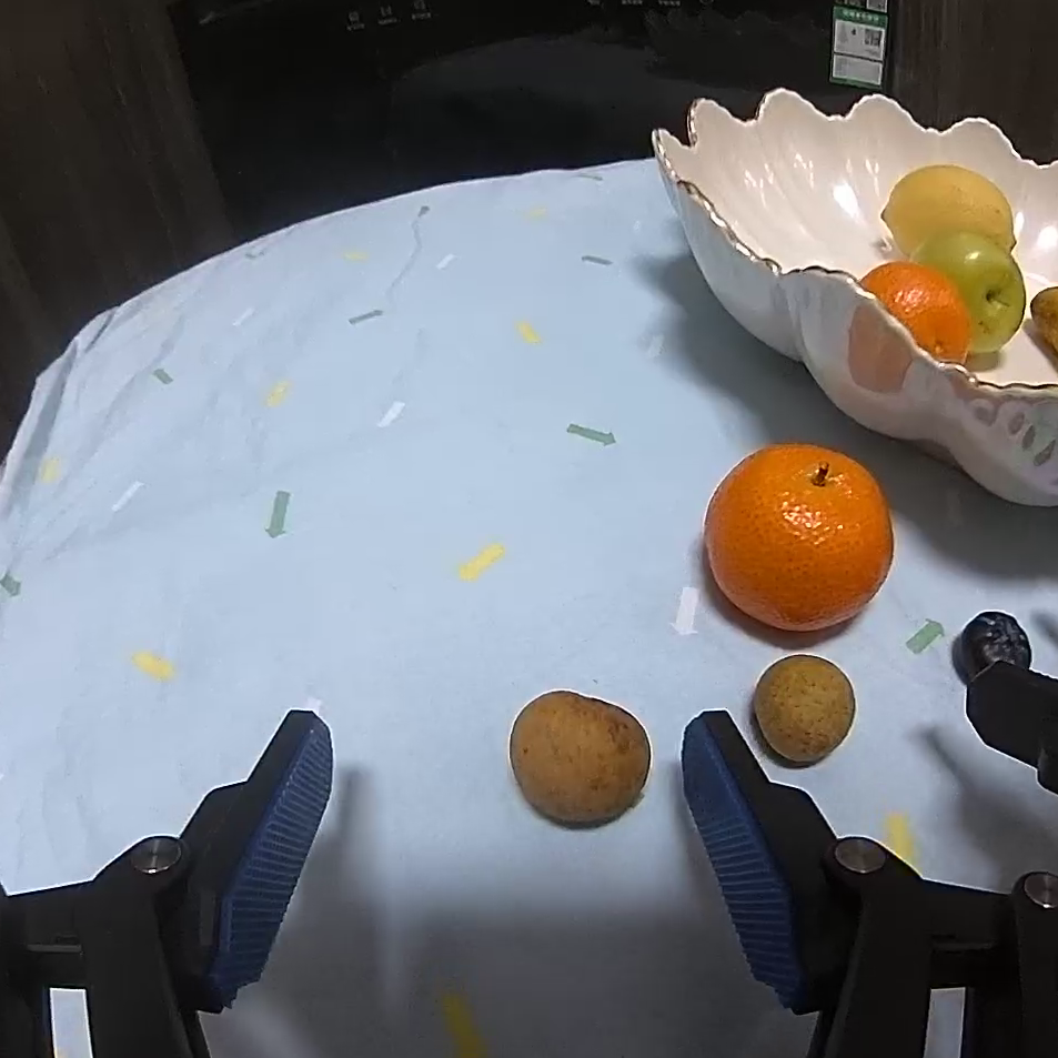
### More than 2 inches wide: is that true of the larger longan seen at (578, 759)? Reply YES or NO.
NO

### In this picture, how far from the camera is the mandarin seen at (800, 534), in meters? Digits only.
0.137

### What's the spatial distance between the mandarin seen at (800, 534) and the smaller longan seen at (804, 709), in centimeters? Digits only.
3.7

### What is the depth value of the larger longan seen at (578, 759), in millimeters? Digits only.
119

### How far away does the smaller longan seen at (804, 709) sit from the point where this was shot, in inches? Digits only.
4.9

